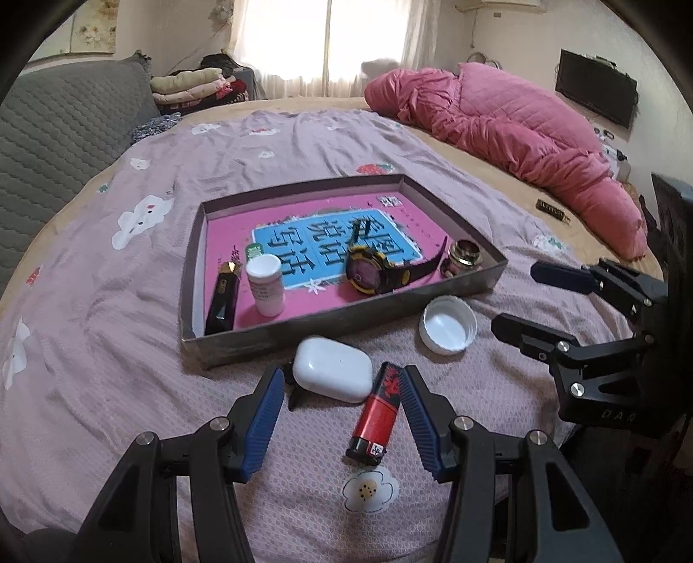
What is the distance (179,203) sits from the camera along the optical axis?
1.148 ft

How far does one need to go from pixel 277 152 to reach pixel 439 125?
0.57m

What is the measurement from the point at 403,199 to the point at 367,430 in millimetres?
320

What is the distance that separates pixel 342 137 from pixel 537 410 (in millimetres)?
684

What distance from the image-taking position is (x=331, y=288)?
0.24m

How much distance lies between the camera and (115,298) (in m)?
0.22

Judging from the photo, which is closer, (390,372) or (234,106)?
(390,372)

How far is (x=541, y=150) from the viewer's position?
516mm

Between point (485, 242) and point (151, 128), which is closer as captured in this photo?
point (485, 242)

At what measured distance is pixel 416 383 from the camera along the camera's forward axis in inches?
4.03

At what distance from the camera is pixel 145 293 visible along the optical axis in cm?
22.6

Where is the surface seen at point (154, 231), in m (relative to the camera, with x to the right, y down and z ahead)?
(-0.266, -0.101, 0.296)

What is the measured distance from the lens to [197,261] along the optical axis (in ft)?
0.79

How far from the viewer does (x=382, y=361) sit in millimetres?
204

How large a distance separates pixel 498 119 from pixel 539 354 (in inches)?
33.50

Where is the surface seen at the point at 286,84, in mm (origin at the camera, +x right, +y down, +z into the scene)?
(-573, -2197, 1959)

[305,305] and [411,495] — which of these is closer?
[411,495]
